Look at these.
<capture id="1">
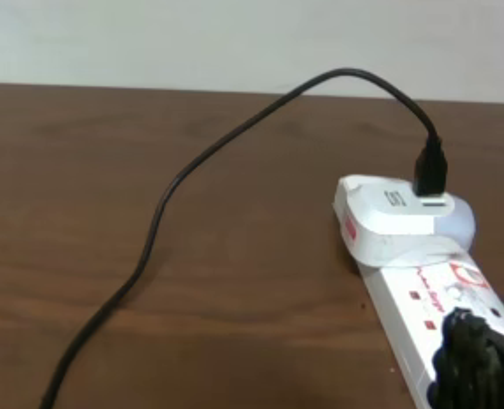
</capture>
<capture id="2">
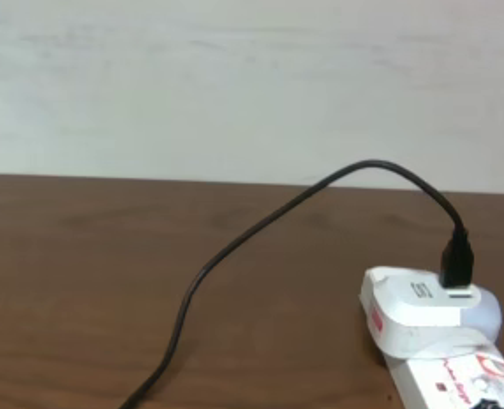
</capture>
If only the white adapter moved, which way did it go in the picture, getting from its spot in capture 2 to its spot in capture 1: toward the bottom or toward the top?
toward the top
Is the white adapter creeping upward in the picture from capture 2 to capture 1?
yes
